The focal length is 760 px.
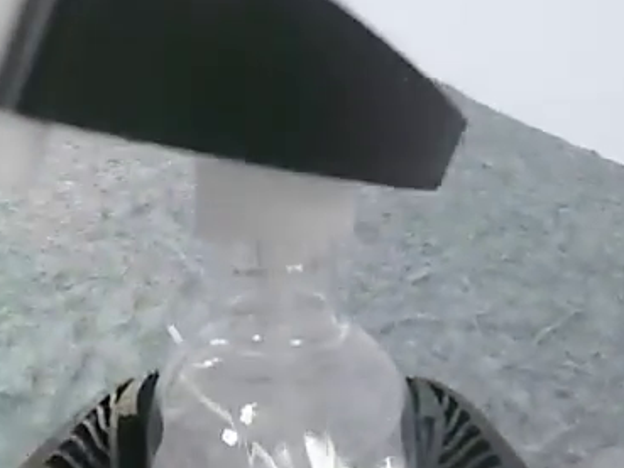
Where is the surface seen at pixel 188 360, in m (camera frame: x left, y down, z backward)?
(0.020, 0.021, -0.123)

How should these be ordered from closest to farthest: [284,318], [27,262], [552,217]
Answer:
1. [284,318]
2. [27,262]
3. [552,217]

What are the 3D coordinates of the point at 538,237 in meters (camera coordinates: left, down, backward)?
(-0.127, 0.002, -0.427)

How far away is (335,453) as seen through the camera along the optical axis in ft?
0.405

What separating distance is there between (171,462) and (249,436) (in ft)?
0.042

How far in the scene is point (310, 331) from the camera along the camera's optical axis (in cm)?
12.2

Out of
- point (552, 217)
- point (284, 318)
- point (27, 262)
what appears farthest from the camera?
point (552, 217)

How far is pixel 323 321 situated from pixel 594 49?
1.501 feet

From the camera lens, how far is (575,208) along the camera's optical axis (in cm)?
45.4

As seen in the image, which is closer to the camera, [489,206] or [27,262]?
[27,262]

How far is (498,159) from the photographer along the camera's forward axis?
1.596ft

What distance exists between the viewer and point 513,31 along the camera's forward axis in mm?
545

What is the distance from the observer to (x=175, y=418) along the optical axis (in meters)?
0.121

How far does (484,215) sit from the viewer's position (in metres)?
0.438

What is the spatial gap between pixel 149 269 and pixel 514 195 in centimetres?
23.6

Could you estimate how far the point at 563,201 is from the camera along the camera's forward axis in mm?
457

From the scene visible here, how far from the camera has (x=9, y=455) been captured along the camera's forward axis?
25.4 centimetres

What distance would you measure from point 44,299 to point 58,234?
40 mm

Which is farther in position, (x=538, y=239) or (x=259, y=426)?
(x=538, y=239)

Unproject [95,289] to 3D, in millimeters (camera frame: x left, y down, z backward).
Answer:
(89, 23, -313)

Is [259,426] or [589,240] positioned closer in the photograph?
[259,426]
